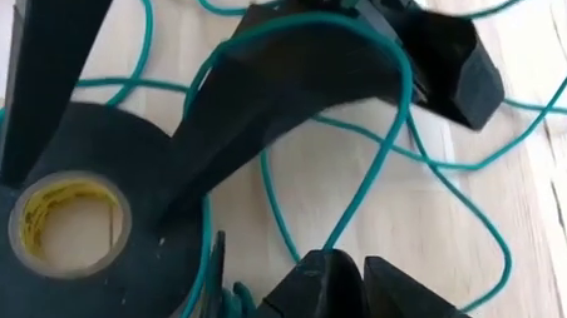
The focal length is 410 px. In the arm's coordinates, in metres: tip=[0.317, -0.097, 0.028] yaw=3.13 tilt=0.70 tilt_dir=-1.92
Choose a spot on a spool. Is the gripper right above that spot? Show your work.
Spool: pixel (87, 306)
Going straight down, the gripper lands at: (308, 283)
Gap right in the image: about -0.071 m
Gap up in the image: about -0.010 m
Image right, in the arm's axes = (cos(yaw), sin(yaw)) = (cos(3.13), sin(3.13)) = (-1.000, 0.012)
Image up, in the arm's axes = (-sin(yaw), cos(yaw)) = (-0.012, -1.000)
Move = gap right * image right + gap up * image up = -0.071 * (-1.000, 0.012) + (-0.010) * (-0.012, -1.000) = (0.071, 0.009) m
Target = tip + move = (0.317, -0.097) + (0.071, 0.009) = (0.388, -0.088) m
Length of the move = sqrt(0.071^2 + 0.009^2) = 0.072 m
Lined up (within 0.02 m)? 0.072 >= 0.02, so no
